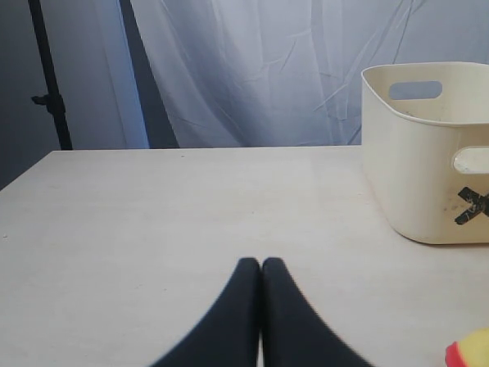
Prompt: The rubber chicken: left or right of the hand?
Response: right

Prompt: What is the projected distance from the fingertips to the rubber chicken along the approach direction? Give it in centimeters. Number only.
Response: 11.7

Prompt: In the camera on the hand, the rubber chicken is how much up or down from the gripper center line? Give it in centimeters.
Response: down 14.3

